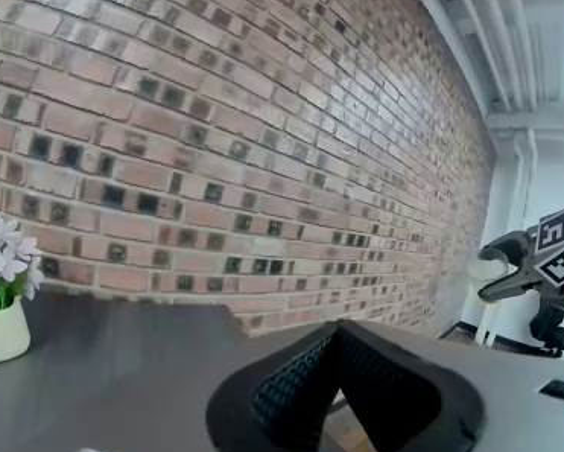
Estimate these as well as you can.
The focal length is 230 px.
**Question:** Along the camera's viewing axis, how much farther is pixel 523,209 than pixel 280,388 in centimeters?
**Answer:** 148.8 centimeters.

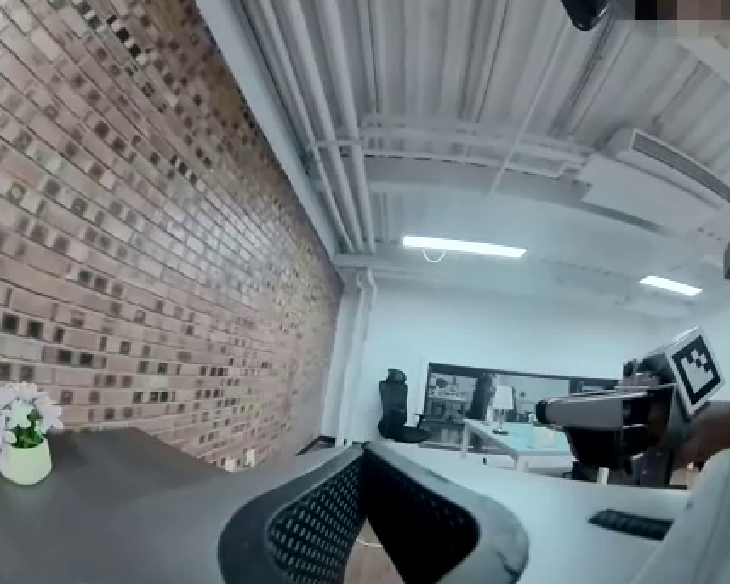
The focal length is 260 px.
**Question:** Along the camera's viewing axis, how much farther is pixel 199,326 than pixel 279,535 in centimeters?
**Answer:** 104.1 centimeters.

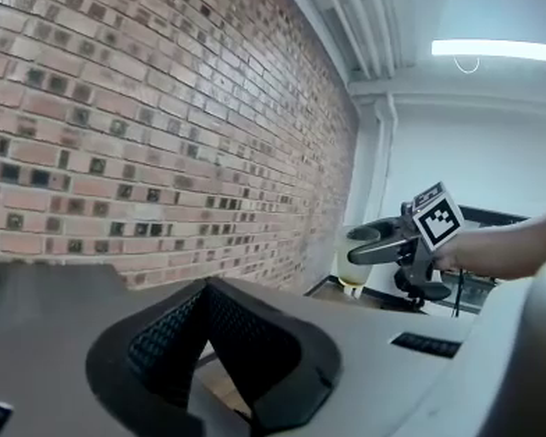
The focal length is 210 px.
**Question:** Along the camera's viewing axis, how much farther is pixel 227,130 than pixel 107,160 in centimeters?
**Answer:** 35.5 centimeters.

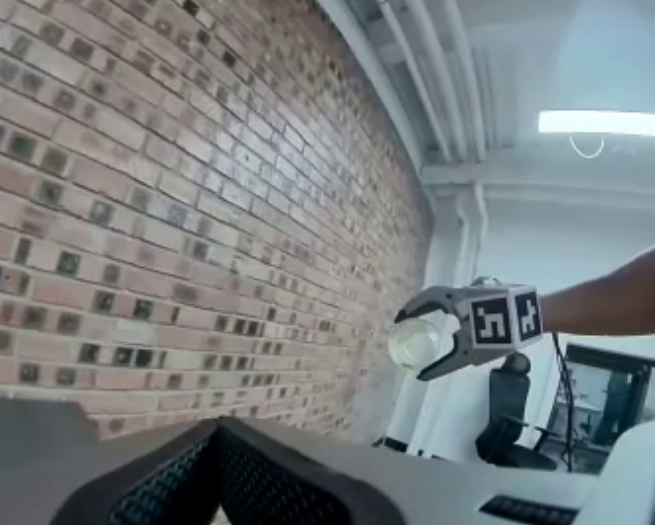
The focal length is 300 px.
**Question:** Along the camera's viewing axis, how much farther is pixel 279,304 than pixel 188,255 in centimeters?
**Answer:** 35.9 centimeters.

